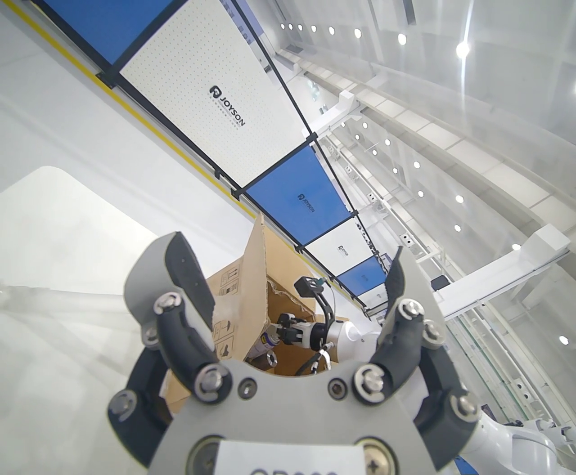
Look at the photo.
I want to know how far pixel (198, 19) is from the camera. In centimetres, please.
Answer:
That's 145.4 cm.
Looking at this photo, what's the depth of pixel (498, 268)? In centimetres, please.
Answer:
Approximately 479.5 cm.
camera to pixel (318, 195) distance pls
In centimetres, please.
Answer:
It's about 287.9 cm away.
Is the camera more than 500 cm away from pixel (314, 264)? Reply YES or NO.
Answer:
NO.
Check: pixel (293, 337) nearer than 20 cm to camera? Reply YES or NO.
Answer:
NO.
